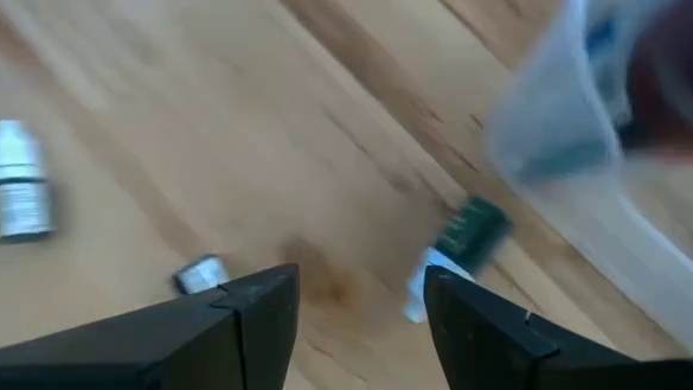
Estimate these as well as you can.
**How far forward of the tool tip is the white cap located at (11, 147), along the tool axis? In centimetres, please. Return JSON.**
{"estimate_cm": 5.3}

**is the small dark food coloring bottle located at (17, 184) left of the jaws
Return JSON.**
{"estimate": true}

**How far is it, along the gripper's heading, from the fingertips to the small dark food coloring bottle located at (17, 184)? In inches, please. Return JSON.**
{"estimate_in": 1.8}

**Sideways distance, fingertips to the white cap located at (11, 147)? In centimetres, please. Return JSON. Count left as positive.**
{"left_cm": 13.6}

